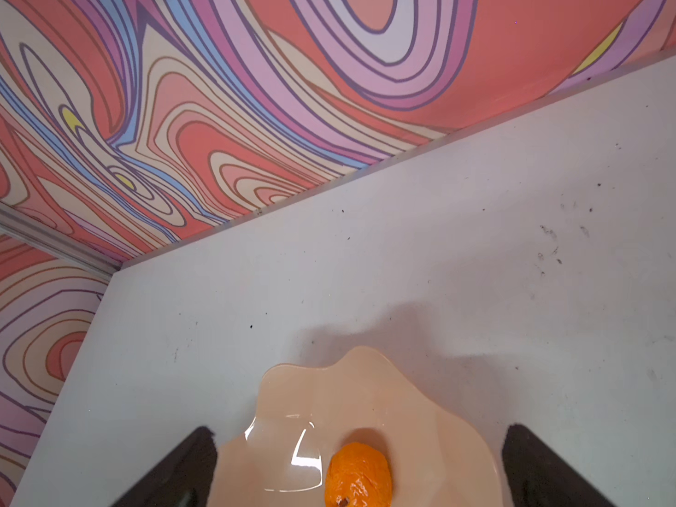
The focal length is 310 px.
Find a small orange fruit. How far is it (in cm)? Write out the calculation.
Location: (358, 473)
Opposite edges: (325, 484), (391, 491)
Size in the image = √((391 - 325)² + (491 - 484)²) = 66 px
Physical size ≈ 4.9 cm
Distance = focal length × physical size / size in the image = 310 × 4.9 / 66 = 23.0 cm
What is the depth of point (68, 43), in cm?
36.3
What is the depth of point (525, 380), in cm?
24.4
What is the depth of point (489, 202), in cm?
33.1
